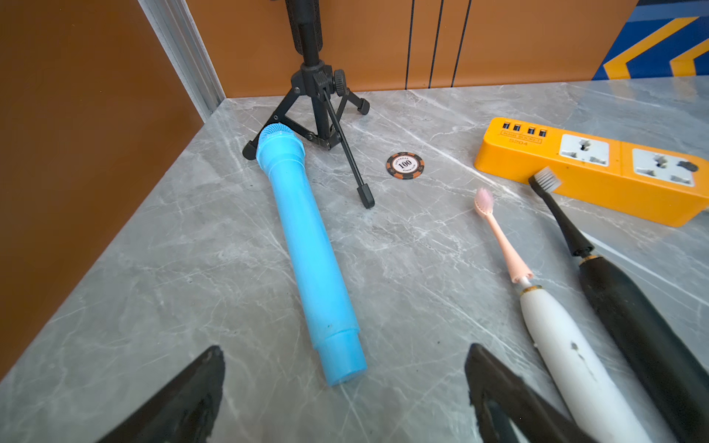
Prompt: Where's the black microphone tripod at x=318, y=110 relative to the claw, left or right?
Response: Pretty sure it's left.

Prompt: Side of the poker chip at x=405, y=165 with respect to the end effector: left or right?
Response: The poker chip at x=405, y=165? right.

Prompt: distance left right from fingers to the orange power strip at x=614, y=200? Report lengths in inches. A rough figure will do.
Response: 9 inches right, more or less.

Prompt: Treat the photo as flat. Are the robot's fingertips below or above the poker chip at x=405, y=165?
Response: The robot's fingertips appear below the poker chip at x=405, y=165 in the photo.

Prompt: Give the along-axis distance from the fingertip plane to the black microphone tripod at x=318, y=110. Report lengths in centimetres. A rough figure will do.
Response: The black microphone tripod at x=318, y=110: 21 centimetres.

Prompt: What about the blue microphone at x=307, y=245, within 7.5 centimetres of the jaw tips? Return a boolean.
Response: False

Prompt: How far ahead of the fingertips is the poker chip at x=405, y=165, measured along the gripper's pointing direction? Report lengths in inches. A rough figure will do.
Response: Approx. 8 inches.

